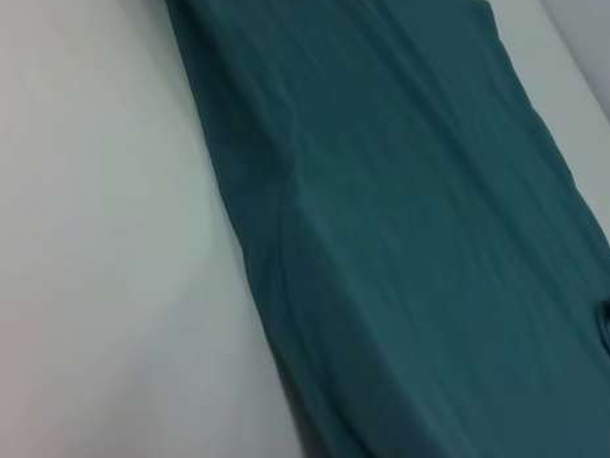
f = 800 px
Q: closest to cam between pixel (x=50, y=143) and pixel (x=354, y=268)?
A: pixel (x=50, y=143)
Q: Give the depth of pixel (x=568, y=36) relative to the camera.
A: around 1191 mm
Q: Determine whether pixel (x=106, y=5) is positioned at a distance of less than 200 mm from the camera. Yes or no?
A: no
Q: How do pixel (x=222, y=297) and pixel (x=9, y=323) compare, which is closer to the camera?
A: pixel (x=9, y=323)
